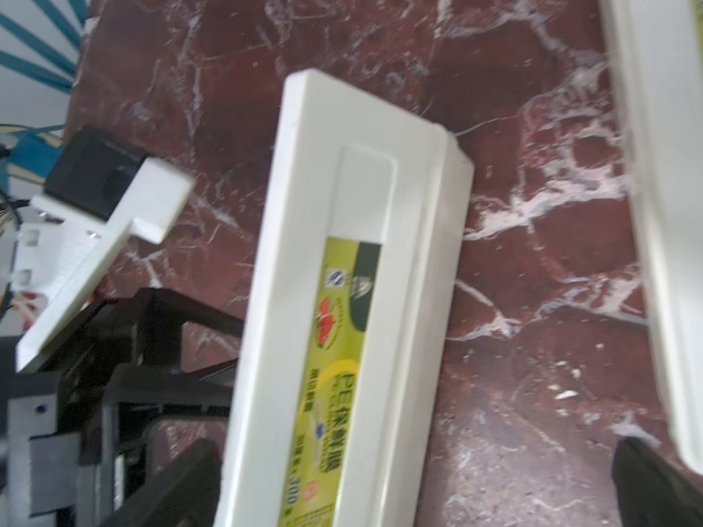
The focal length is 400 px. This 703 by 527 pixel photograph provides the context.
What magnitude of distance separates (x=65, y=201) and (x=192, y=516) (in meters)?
0.14

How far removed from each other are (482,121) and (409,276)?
122mm

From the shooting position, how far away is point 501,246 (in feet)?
0.85

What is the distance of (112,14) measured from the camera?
49.5 centimetres

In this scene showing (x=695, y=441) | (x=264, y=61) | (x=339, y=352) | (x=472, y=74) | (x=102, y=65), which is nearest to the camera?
(x=695, y=441)

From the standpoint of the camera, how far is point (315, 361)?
197mm

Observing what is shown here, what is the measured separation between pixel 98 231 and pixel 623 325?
27.2cm

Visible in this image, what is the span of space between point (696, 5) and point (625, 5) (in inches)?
1.03

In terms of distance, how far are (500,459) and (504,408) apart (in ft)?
0.10

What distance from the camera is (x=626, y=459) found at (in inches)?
3.12

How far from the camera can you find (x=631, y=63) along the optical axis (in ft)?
0.49

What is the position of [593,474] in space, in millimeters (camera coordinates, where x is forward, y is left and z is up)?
(233, -148, -120)

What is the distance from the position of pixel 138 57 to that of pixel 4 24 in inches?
7.55

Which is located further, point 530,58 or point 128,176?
point 530,58

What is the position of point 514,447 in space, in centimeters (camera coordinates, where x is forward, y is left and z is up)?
(25.7, -10.9, -11.2)

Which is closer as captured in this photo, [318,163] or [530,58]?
[318,163]

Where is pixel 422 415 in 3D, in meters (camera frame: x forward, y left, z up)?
(0.270, -0.049, -0.093)

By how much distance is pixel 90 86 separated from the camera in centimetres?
51.5

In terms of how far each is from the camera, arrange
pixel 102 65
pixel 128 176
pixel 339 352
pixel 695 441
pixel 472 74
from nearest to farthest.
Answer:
pixel 695 441
pixel 128 176
pixel 339 352
pixel 472 74
pixel 102 65

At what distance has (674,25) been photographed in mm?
137

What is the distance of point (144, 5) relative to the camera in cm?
46.6

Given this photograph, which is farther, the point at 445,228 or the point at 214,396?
the point at 445,228

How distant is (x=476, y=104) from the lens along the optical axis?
268 millimetres
